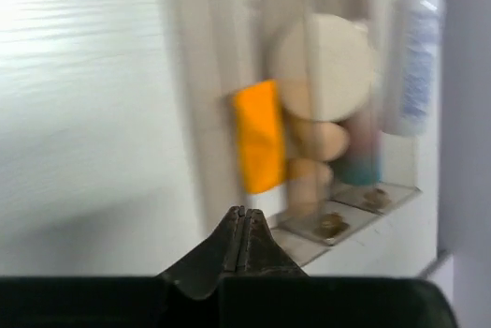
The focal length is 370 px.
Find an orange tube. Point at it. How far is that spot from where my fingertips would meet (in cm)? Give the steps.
Where the fingertips would meet: at (246, 216), depth: about 14.9 cm
Orange tube: at (258, 134), depth: about 29.5 cm
Forward = object depth - fingertip depth = 29.5 - 14.9 = 14.6 cm
Right of the fingertips: about 0.5 cm
Down from the fingertips: about -4.9 cm
Total distance = sqrt(forward^2 + right^2 + down^2) = sqrt(14.6^2 + 0.5^2 + (-4.9)^2) = 15.4 cm
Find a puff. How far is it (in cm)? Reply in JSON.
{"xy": [327, 63], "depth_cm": 30.5}
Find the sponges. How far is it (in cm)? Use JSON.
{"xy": [315, 157], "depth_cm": 33.6}
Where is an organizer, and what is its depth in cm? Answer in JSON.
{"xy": [187, 87], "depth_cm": 27.2}
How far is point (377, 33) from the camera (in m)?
0.350
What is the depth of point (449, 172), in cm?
62.1
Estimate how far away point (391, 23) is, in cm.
33.2
